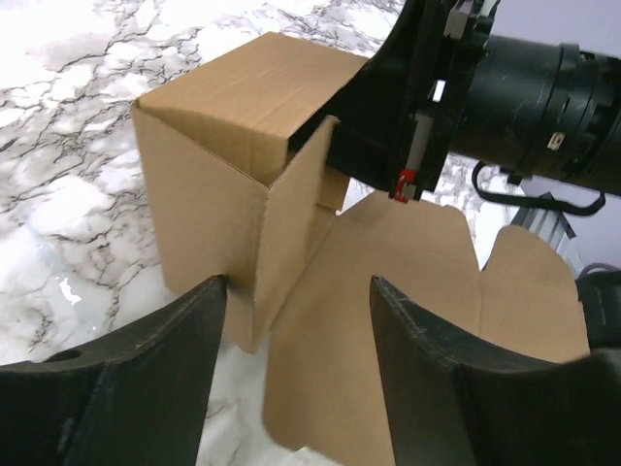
Give me the direct distance from the box near (212, 135) to pixel (189, 321). approximately 2.4 inches
Give me the direct distance from pixel (198, 111) to pixel (197, 159). approximately 0.6 inches
Give me the direct distance from pixel (125, 227) to pixel (439, 299). approximately 7.6 inches
Give me the direct distance from pixel (240, 112) to pixel (452, 109). approximately 3.5 inches
Relative to the camera, is the box near (212, 135) nearer than pixel (452, 109)? True or false? true
